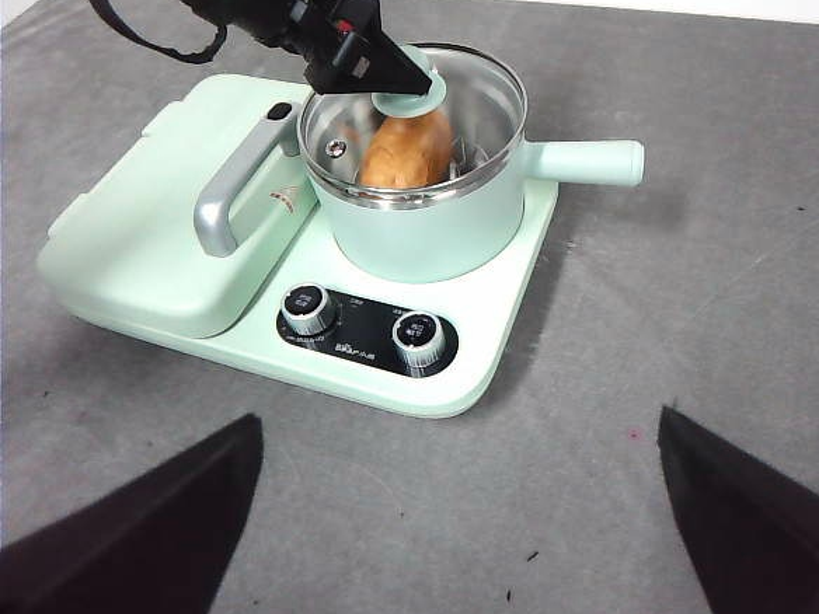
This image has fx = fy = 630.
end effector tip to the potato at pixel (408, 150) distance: 0.329 metres
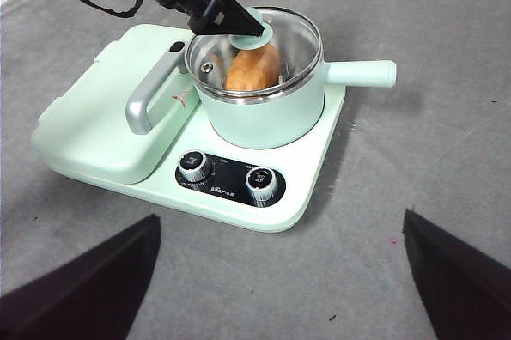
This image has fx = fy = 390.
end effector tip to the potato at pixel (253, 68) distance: 0.330 metres
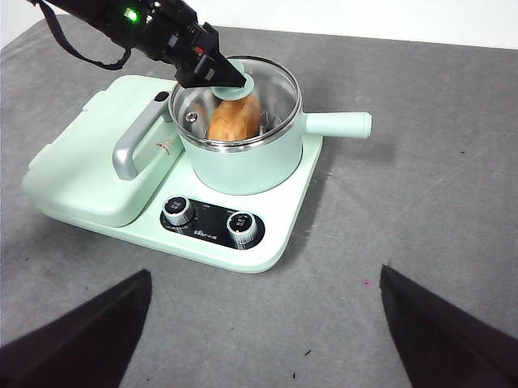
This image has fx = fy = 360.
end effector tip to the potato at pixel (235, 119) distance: 0.330 metres
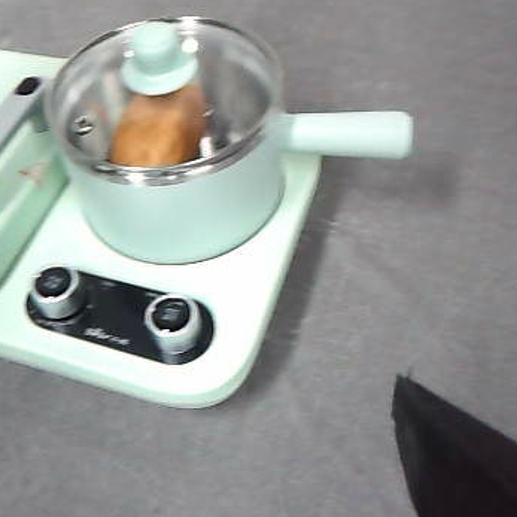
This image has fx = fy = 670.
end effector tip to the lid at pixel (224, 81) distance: 0.383 metres
